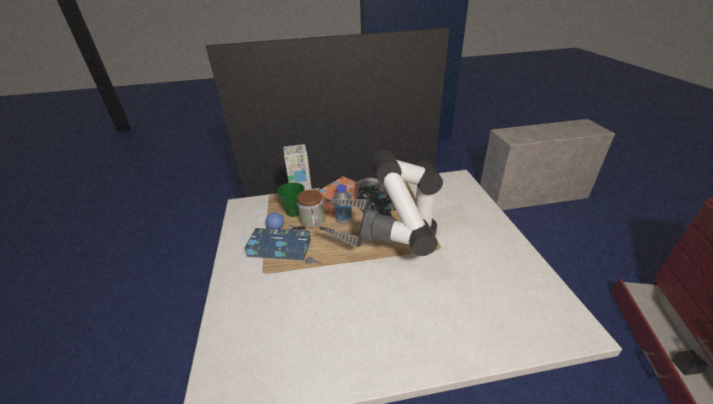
camera range to the bottle at (x=342, y=210) (inches) = 42.9
the spot at (x=467, y=204) observed depth (inches) = 46.6
the box at (x=278, y=244) camera distance (inches) = 39.3
the spot at (x=382, y=194) range from camera (inches) = 44.0
